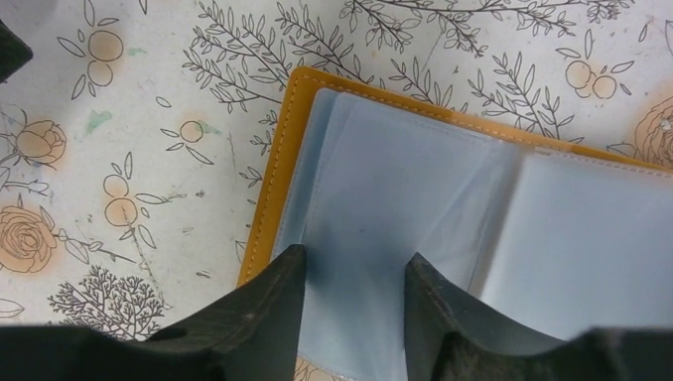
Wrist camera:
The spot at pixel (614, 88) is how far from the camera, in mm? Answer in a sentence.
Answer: The camera sees the spot at pixel (614, 88) at a depth of 148 millimeters.
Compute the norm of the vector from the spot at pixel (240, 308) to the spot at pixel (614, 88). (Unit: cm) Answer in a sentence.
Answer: In the real scene, the spot at pixel (240, 308) and the spot at pixel (614, 88) are separated by 14.5 centimeters, point to point.
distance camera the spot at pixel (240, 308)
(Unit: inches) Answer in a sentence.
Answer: From where the picture was taken, the spot at pixel (240, 308) is about 3.5 inches away.
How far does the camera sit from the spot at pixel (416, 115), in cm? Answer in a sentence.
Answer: The spot at pixel (416, 115) is at a depth of 13.8 centimeters.
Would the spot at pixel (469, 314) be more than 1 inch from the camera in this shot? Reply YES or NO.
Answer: YES.
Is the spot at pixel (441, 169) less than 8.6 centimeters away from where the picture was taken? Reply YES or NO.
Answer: NO.
